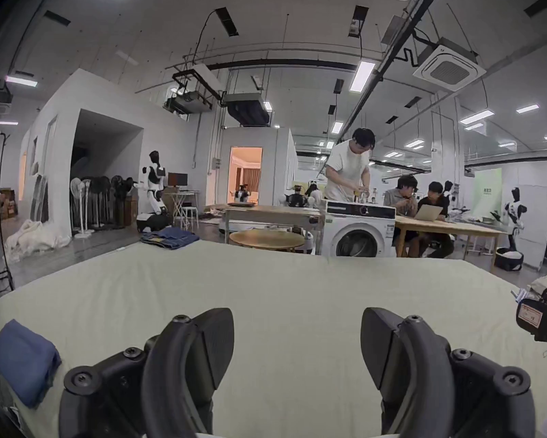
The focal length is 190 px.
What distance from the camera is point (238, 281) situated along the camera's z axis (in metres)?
0.616

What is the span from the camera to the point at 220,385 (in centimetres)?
22.9

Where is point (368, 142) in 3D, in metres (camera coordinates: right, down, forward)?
(0.874, -0.723, 1.580)

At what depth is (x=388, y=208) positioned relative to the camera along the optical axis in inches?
52.77

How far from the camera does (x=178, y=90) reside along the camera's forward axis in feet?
14.348

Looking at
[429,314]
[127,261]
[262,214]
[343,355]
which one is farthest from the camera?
[262,214]

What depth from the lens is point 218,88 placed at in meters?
4.018

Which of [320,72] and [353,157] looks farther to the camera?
[320,72]

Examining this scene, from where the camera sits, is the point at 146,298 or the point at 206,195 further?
the point at 206,195

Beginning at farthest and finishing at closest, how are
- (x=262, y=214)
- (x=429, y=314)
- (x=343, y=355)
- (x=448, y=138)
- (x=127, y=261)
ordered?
(x=448, y=138), (x=262, y=214), (x=127, y=261), (x=429, y=314), (x=343, y=355)

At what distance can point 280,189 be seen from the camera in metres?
6.344

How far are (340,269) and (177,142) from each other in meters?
5.973

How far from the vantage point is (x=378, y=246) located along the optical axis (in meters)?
1.384

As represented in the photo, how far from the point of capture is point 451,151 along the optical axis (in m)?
4.349

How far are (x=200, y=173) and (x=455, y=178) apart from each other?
27.399ft

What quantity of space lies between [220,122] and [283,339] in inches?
270.93

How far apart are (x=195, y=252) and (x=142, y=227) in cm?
306.5

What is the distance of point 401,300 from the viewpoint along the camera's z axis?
1.597ft

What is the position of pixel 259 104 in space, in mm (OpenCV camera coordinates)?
(-458, -3149, 4768)

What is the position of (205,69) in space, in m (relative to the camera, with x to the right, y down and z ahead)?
(-1.479, -3.035, 3.079)

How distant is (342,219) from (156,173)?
333.9cm

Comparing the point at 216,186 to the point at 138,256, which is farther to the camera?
the point at 216,186

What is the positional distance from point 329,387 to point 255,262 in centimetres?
61.5
